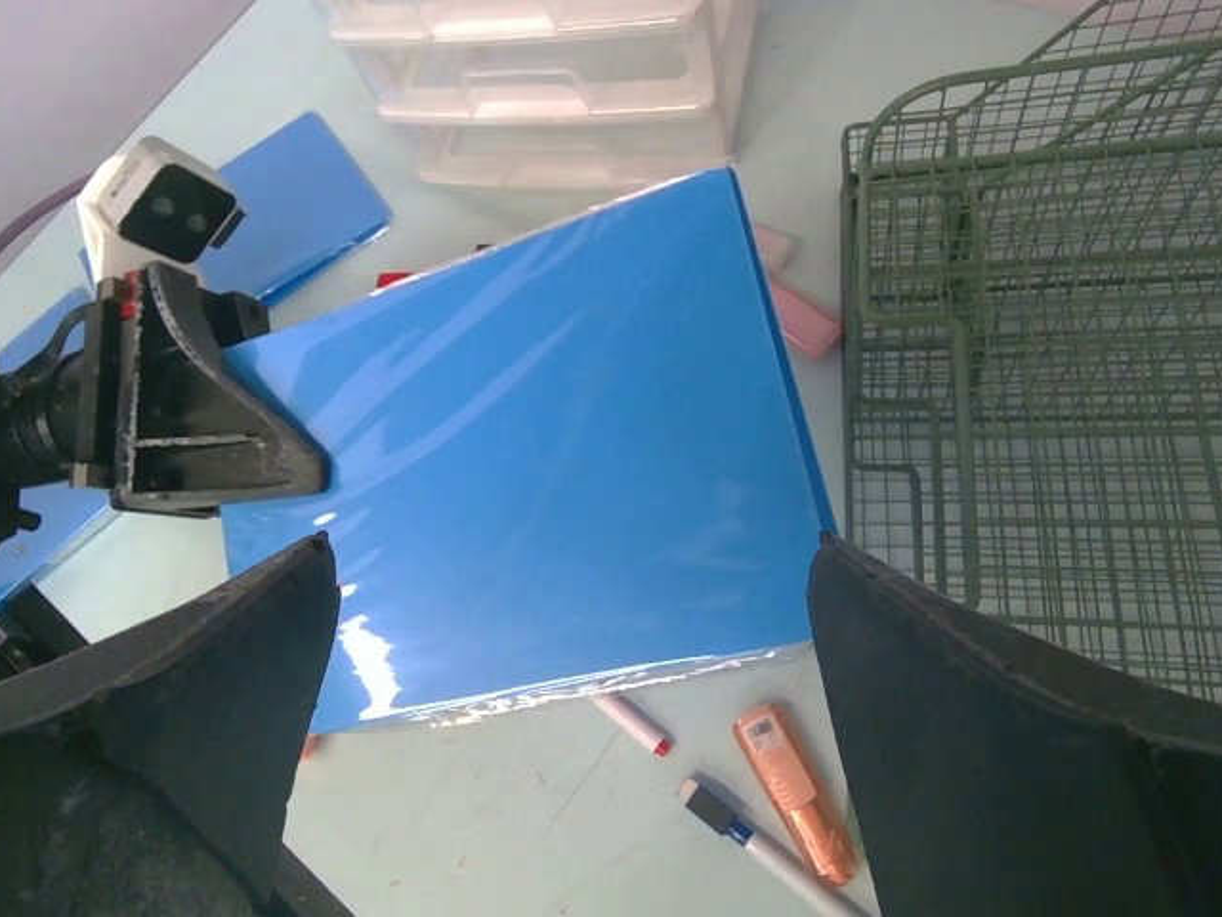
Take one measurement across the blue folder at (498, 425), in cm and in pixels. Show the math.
True size ≈ 15.7 cm
Endpoints: (453, 266), (573, 691)
Size in the image = sqrt((573 - 453)^2 + (691 - 266)^2) = 442 px
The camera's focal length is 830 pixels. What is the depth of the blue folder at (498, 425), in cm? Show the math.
Distance from the camera = focal length * true size / size in the image = 830 * 15.7 / 442 = 29.5 cm
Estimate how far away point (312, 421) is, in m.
0.314
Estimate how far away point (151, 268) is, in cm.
32.8
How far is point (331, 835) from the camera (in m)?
0.450
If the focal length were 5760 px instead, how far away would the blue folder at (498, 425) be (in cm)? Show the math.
Distance from the camera = focal length * true size / size in the image = 5760 * 15.7 / 442 = 204.6 cm
